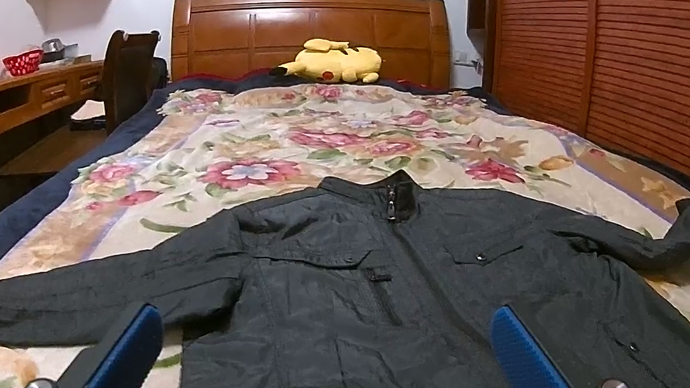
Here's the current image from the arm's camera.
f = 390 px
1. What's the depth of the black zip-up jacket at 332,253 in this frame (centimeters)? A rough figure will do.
It's 50 centimeters away.
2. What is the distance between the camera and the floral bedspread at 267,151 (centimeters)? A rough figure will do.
Close to 96 centimeters.
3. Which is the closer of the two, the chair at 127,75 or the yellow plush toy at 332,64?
Closer: the chair
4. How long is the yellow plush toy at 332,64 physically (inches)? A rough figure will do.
Probably 16 inches.
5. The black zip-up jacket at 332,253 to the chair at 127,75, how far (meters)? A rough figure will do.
Around 1.22 meters.
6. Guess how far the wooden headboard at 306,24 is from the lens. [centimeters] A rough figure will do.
Roughly 189 centimeters from the viewpoint.
